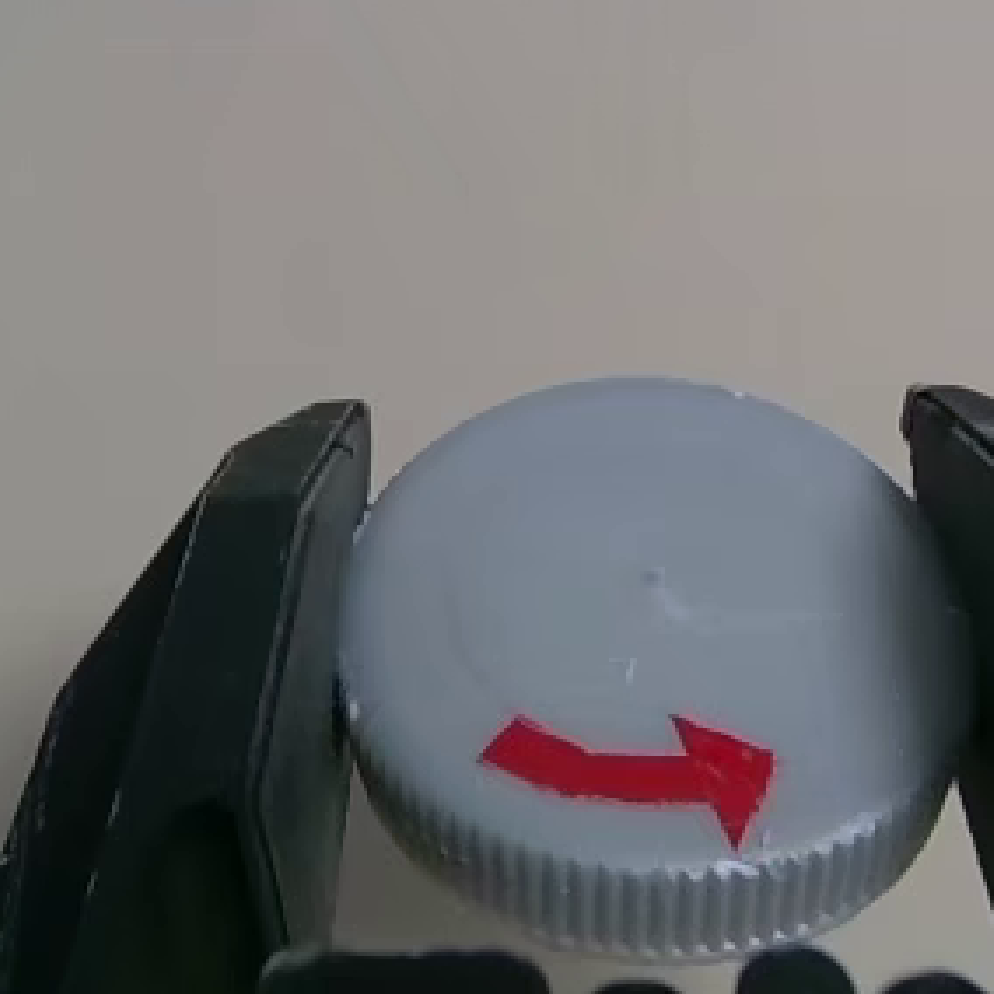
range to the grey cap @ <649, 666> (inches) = 4
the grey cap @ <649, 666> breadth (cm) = 5
